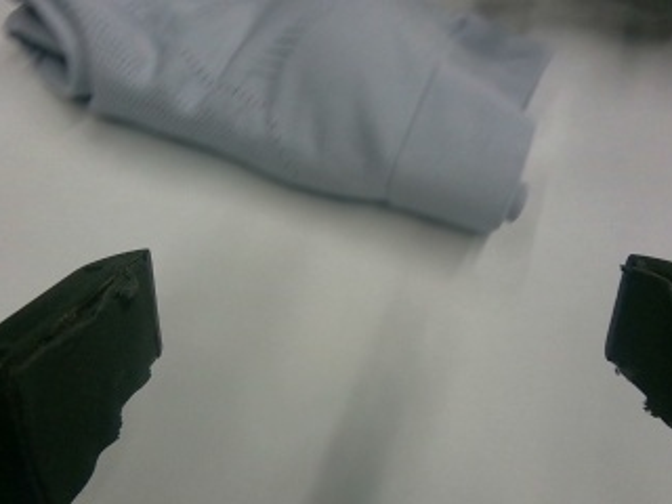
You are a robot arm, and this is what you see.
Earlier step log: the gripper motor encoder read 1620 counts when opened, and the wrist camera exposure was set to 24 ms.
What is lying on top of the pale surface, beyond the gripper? A greyish-blue piece of fabric
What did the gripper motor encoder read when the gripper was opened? The gripper motor encoder read 1620 counts.
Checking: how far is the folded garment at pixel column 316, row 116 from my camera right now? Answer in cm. Looks like 23.1 centimetres.
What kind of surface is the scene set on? A smooth, white tabletop-like surface
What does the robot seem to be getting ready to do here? Handle or pick up cloth
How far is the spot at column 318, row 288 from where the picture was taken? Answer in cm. The camera is 22.4 centimetres from the spot at column 318, row 288.
